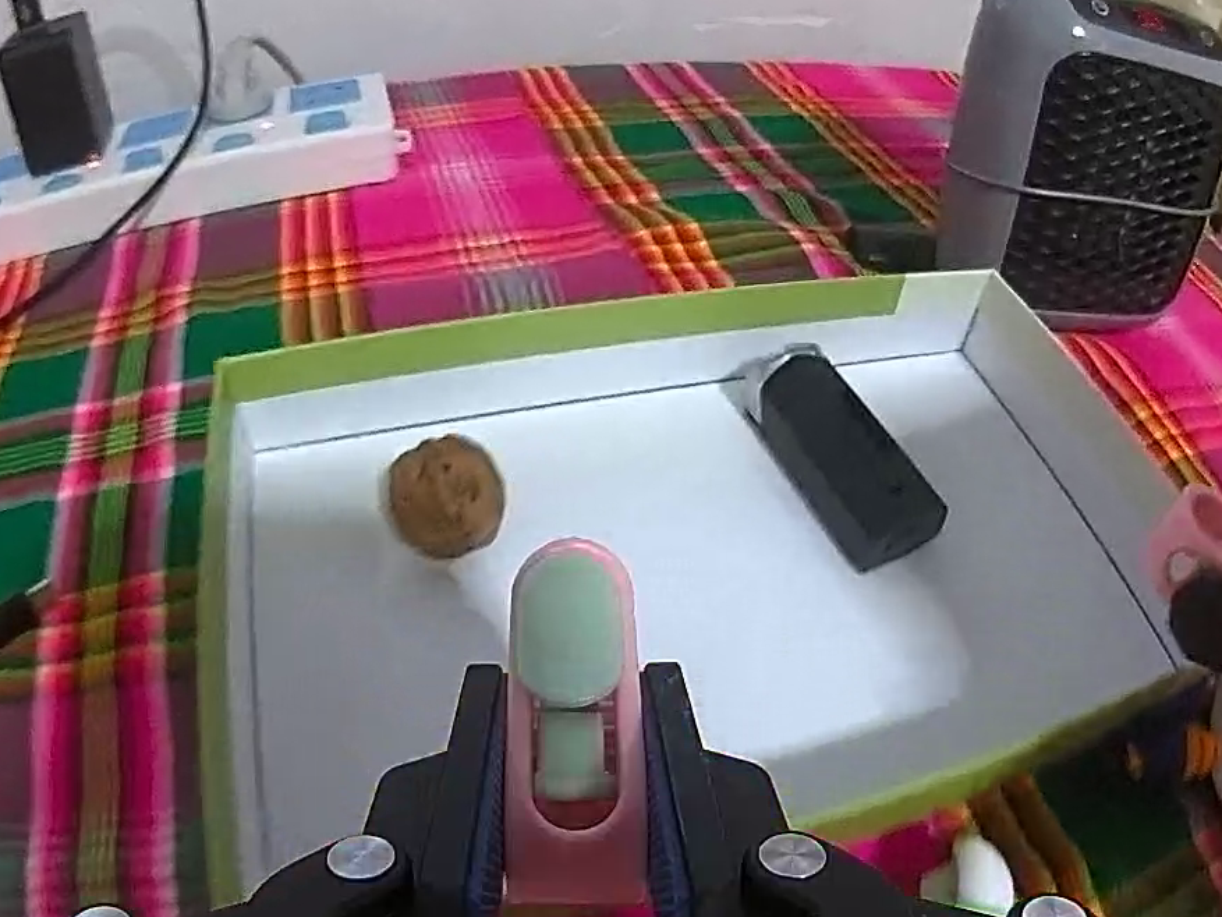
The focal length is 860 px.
Drawing a vertical line through the power strip, how many of the walnut and the power strip lie strictly to its left in the picture: none or one? Return JSON. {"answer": "none"}
Using pixel coordinates with the origin at the top-left corner, does the power strip have a larger x value than the walnut? Return JSON. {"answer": "no"}
Moving at the same steady speed straight from the camera, which could the gripper reach last, the power strip or the walnut? Return JSON. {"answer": "the power strip"}
Which is nearer to bumping into the bottom border of the picture: the walnut or the power strip? Return JSON. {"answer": "the walnut"}
